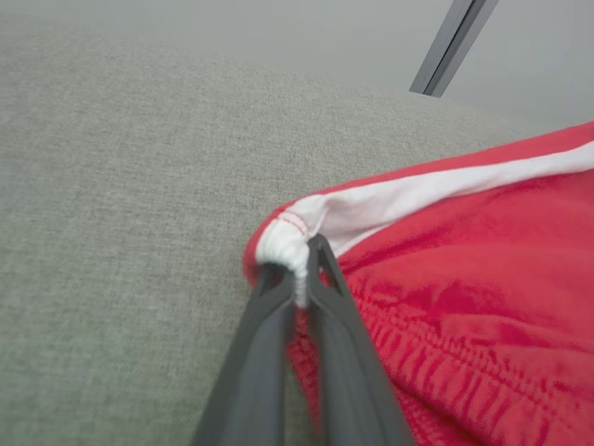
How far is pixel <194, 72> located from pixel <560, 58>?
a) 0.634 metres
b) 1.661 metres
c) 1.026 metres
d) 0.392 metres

a) 0.634 metres

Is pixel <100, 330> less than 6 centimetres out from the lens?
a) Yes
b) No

b) No

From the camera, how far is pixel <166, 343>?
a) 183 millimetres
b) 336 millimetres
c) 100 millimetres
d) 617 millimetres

c) 100 millimetres

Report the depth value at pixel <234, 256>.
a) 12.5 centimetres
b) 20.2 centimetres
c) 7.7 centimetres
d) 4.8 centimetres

a) 12.5 centimetres

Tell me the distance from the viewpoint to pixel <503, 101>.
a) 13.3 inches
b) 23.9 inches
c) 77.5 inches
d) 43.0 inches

b) 23.9 inches

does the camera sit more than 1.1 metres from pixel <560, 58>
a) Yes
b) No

b) No

